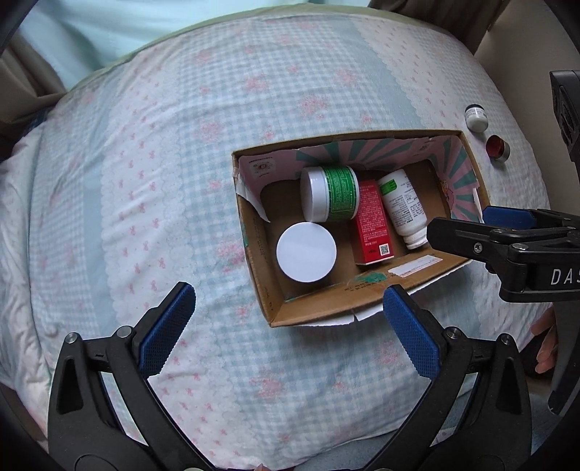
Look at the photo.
the spot at pixel (283, 259) depth (from camera) ... 248 mm
depth to the spot at pixel (197, 394) ... 246 mm
the spot at pixel (270, 344) vs the spot at pixel (385, 126) closest ... the spot at pixel (270, 344)
distance from camera to the spot at pixel (251, 101) ... 332 mm
farther object (the spot at pixel (305, 37) | the spot at pixel (206, 390)) ... the spot at pixel (305, 37)
point-to-point distance the spot at pixel (305, 37)–the spot at pixel (206, 390) ... 691 mm
the spot at pixel (270, 344)–the spot at pixel (197, 394) distance ... 157 mm
the spot at pixel (283, 259) to the spot at pixel (385, 126) dist ... 276 mm
